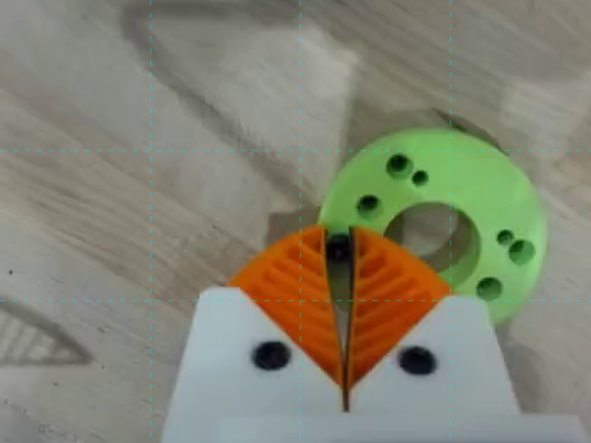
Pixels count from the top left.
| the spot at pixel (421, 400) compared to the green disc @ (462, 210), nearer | The spot at pixel (421, 400). |
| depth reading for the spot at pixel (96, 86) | 0.214 m. |
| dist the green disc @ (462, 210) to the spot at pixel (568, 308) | 0.076 m. |
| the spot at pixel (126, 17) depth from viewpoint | 0.205 m. |
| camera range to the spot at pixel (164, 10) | 0.202 m. |
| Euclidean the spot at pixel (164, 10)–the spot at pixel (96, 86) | 0.041 m. |
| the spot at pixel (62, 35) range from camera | 0.209 m. |
